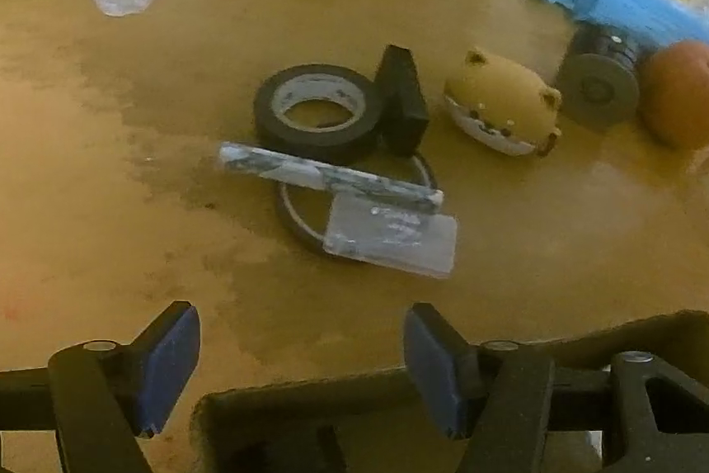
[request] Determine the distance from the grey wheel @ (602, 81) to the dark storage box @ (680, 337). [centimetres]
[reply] Approx. 17.8 cm.
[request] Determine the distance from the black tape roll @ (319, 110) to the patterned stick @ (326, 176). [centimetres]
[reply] Approx. 6.0 cm.
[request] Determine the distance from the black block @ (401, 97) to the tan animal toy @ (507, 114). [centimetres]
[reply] Approx. 6.3 cm.
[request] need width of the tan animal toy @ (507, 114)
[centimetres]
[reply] Approx. 5.2 cm.
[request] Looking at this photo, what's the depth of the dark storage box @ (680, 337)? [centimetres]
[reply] Approx. 24.6 cm.
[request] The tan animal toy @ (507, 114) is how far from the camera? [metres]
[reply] Approx. 0.335 m.
